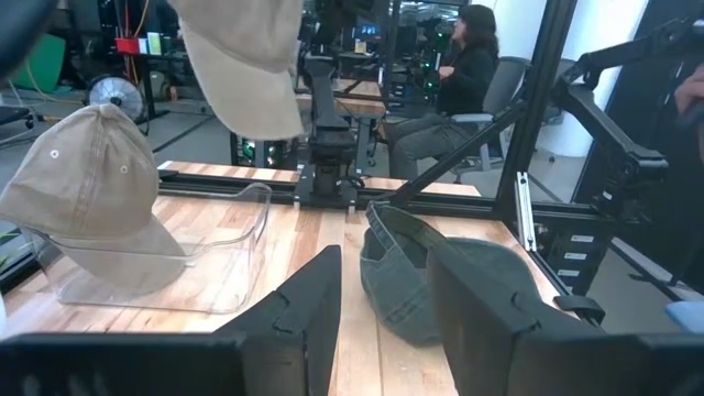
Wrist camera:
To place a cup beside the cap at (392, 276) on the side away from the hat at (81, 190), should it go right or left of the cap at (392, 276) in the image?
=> right
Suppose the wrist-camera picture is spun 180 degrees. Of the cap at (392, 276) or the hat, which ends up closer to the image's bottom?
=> the hat
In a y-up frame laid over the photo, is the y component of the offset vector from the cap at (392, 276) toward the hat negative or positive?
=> positive
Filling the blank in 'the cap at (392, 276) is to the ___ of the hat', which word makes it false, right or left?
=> left
